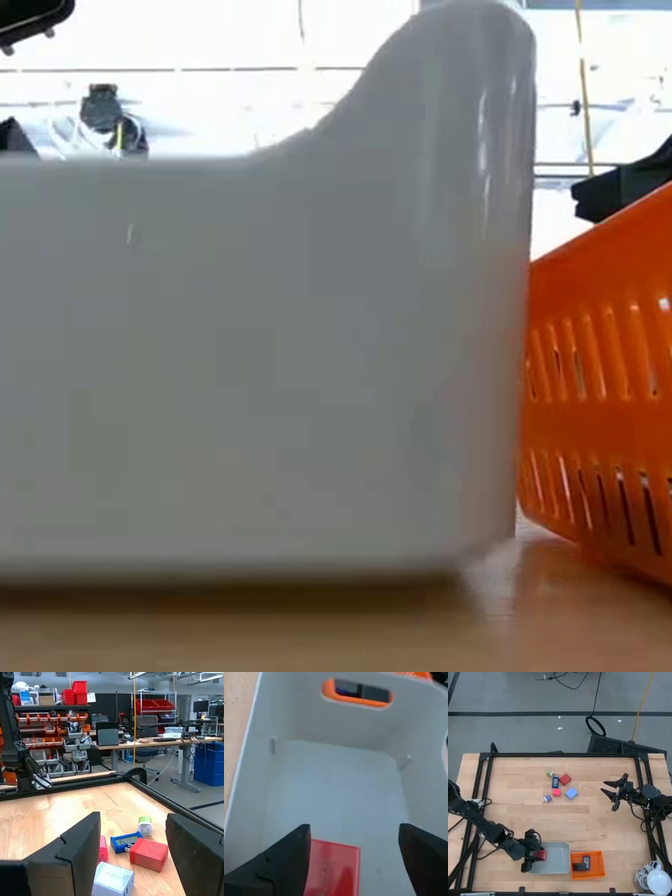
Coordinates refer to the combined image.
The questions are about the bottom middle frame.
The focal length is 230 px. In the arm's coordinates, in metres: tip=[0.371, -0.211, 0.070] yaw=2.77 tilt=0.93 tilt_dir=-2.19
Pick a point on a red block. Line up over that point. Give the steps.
Red block: at (330, 872)
Spot straight below the gripper: (326, 856)
Offset right in the picture ~ 0.004 m
Offset up in the picture ~ -0.009 m
Picture right, in the arm's axes = (cos(yaw), sin(yaw)) = (cos(2.77), sin(2.77)) = (-0.932, 0.363)
Picture up, in the arm's axes = (-sin(yaw), cos(yaw)) = (-0.363, -0.932)
Move = offset right * picture right + offset up * picture up = 0.004 * (-0.932, 0.363) + (-0.009) * (-0.363, -0.932) = (0.000, 0.010) m
Goal = tip + move = (0.371, -0.211) + (0.000, 0.010) = (0.371, -0.201) m
Distance to move = sqrt(0.000**2 + 0.010**2) = 0.010 m
Already lined up (within 0.02 m)? 0.010 < 0.02, so yes
